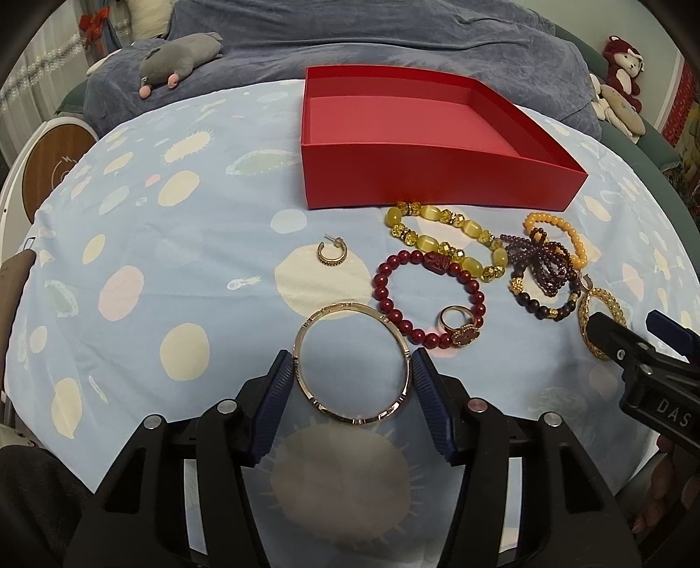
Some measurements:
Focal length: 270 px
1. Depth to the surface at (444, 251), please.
I'd estimate 0.156 metres.
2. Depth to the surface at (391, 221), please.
I'd estimate 0.169 metres.
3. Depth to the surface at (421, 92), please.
I'd estimate 0.301 metres.
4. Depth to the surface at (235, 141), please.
I'd estimate 0.234 metres.
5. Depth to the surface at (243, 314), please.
I'd estimate 0.137 metres.
